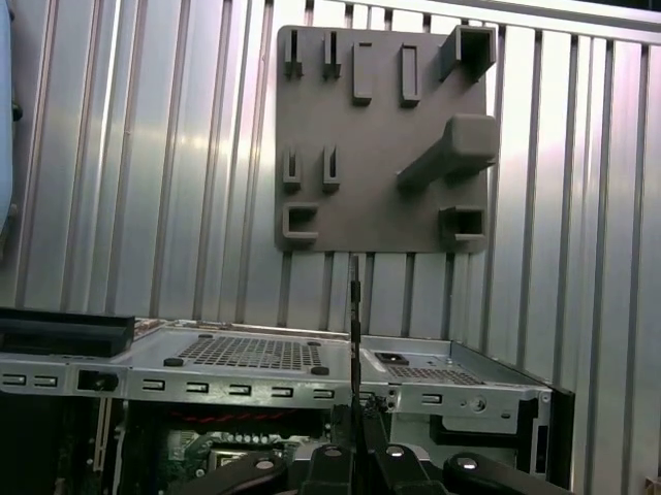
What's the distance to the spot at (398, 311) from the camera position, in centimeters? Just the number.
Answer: 39.3
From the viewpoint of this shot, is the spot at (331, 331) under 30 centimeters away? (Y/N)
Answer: N
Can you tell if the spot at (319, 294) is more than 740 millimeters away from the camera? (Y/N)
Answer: N
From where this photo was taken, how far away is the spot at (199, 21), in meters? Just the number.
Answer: 0.388
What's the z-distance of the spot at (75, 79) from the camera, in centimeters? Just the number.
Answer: 37.5
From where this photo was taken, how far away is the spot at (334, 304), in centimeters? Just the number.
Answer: 38.9
